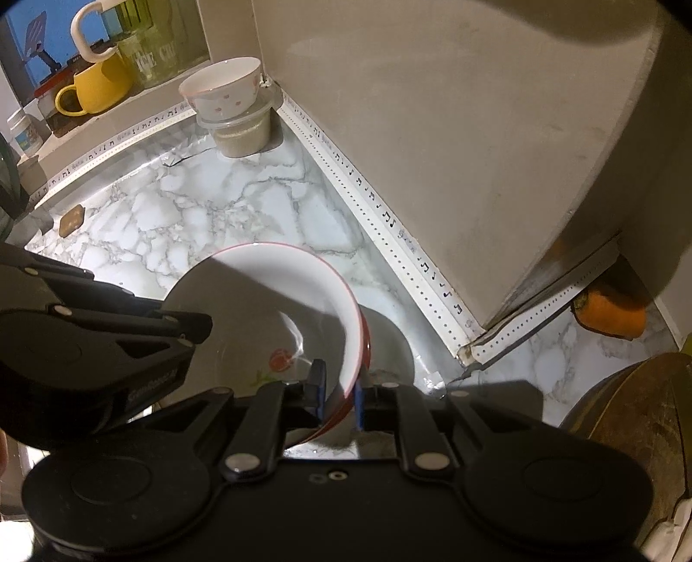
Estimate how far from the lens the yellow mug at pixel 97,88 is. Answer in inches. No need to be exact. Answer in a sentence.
I'd say 12 inches.
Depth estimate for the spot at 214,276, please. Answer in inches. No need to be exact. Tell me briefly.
Depth: 6 inches.
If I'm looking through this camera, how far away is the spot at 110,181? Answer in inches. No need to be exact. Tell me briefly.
Depth: 16 inches.
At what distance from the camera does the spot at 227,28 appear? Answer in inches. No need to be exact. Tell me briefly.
Estimated at 13 inches.
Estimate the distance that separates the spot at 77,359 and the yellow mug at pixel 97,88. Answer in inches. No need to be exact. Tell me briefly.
approx 19 inches
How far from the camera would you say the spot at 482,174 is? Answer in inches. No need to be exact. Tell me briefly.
Maybe 5 inches.
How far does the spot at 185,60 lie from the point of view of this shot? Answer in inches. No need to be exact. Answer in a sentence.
The depth is 14 inches.
